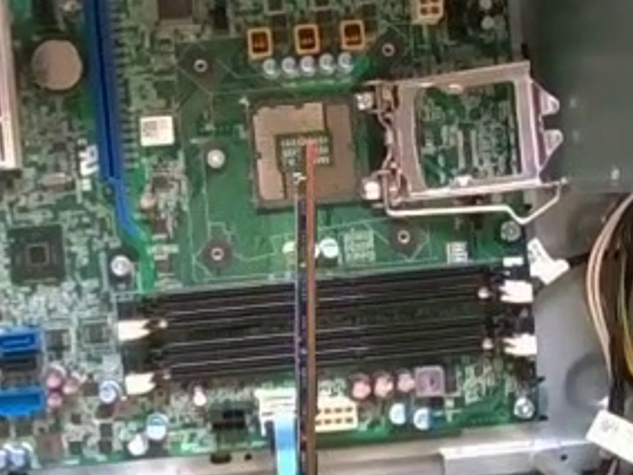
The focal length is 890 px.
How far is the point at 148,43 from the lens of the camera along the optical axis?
349mm

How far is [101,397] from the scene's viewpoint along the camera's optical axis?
0.345 metres

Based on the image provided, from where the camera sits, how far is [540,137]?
339 mm

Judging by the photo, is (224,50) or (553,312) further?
(553,312)

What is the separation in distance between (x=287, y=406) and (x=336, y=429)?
21 millimetres

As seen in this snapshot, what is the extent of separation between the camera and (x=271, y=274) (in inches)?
14.00

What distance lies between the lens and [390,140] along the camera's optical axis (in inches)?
13.83

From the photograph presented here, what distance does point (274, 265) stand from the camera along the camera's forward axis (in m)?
0.356

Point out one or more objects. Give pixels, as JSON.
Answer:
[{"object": "ram", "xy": [305, 303]}, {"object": "CPU socket", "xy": [300, 144]}]

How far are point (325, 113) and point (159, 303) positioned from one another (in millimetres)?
100

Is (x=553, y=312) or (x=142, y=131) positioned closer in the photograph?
(x=142, y=131)

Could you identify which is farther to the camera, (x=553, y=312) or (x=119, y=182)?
(x=553, y=312)

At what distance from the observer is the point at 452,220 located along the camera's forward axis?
361 millimetres

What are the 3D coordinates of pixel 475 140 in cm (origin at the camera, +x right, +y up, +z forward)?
(6.3, 3.9, 36.1)

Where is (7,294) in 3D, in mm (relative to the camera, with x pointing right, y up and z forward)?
(-124, -23, 346)

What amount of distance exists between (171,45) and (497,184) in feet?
0.454

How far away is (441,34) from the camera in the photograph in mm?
358

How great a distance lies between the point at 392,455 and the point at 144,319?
121 millimetres
